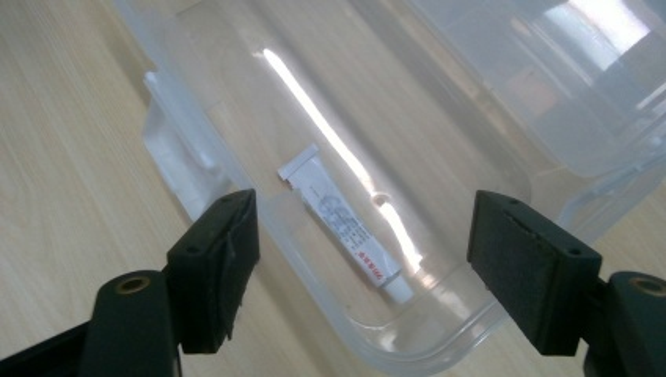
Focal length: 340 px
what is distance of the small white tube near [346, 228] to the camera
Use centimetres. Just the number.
23
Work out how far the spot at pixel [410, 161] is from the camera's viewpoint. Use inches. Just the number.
10
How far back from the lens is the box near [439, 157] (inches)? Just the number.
11
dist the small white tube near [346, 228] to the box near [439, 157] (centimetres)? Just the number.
10
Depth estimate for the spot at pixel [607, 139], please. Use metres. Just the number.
0.28
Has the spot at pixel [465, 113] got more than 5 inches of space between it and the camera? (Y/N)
Y
